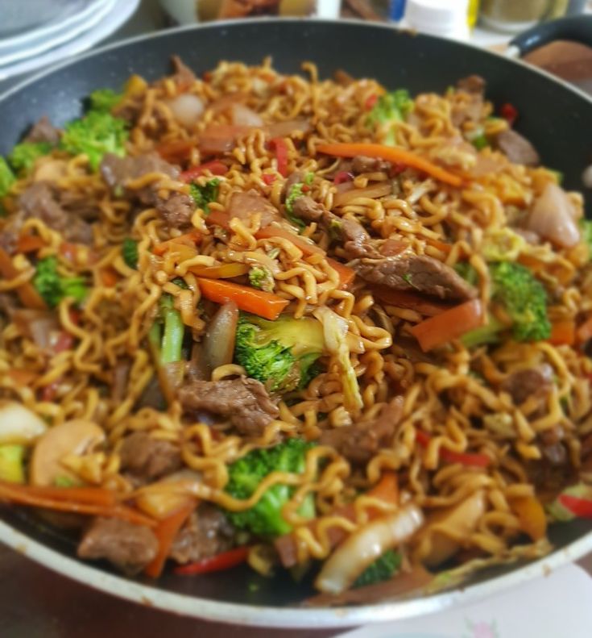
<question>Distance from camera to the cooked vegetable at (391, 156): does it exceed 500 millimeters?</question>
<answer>No.</answer>
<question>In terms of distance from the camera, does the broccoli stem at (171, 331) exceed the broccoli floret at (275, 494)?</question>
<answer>No.</answer>
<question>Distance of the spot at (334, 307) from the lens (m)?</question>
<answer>0.295 meters.</answer>
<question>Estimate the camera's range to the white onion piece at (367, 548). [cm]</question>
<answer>36.0 centimeters.</answer>
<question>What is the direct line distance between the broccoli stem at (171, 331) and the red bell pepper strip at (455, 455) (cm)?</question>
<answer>14.5 centimeters.</answer>
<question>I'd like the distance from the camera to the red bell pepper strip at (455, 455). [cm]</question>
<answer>38.1 centimeters.</answer>
